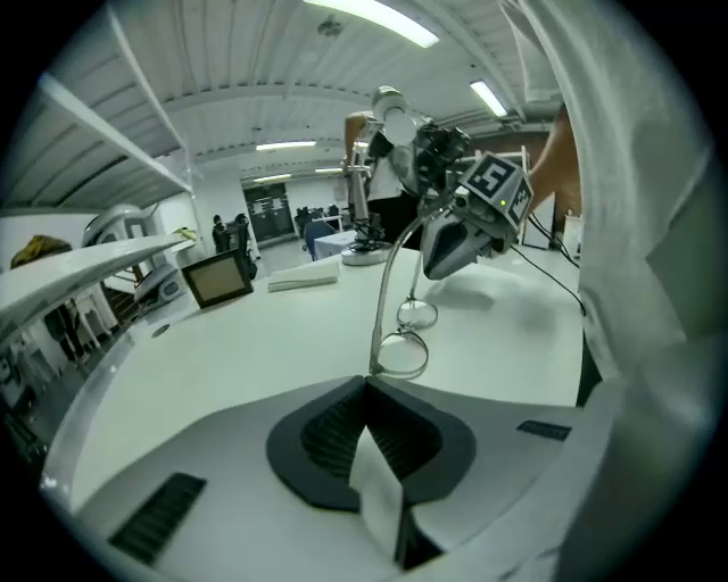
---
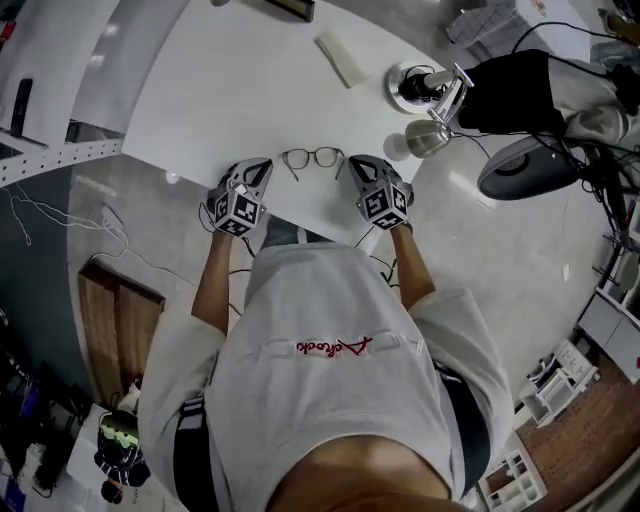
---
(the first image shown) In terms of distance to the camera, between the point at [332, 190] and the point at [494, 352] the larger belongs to the point at [332, 190].
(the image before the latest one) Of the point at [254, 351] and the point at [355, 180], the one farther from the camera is the point at [355, 180].
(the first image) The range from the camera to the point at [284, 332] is 22.8 cm.
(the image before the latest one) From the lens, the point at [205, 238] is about 310.2 cm away.
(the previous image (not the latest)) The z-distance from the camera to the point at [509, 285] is 25.1 cm.
